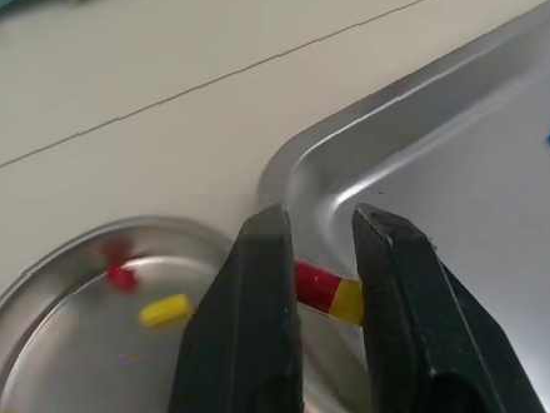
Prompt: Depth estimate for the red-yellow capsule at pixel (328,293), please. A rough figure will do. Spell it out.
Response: ninety-two millimetres

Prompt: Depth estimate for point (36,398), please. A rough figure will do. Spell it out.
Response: one hundred seventy-nine millimetres

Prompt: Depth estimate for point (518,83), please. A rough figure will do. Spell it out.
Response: two hundred seventy millimetres

